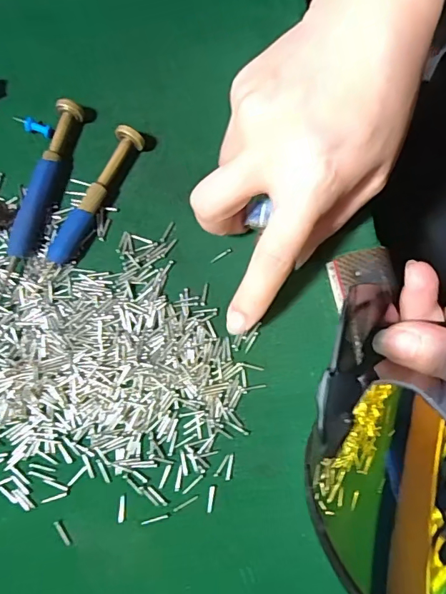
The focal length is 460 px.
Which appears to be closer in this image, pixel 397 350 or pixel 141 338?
pixel 397 350

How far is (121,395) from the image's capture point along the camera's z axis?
222mm

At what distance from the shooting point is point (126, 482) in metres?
0.216

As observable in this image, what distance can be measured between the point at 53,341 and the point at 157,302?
0.176ft

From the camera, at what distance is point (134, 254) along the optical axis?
0.238 metres

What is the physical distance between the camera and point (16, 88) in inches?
10.15

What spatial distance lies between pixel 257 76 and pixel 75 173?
0.361 ft

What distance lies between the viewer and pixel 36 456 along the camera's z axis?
0.218 meters

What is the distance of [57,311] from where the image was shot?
0.754 ft

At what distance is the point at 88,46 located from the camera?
26.6 centimetres

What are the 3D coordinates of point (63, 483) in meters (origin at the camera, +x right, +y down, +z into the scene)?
(-0.074, 0.087, 0.216)

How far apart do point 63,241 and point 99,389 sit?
75mm

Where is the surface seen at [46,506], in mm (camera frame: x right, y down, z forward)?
(-82, 97, 214)

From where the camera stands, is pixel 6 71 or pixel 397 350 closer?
pixel 397 350

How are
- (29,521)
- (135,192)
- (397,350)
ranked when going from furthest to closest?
(135,192) > (29,521) > (397,350)

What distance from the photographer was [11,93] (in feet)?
0.842

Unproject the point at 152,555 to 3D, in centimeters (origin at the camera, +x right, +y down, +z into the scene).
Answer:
(-3.2, 11.7, 21.1)

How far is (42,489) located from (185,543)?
71mm

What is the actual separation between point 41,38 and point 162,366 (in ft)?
0.658

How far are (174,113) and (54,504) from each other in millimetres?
209

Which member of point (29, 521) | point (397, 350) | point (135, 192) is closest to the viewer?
point (397, 350)

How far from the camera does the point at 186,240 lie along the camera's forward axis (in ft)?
0.791

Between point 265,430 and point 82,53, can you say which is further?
point 82,53
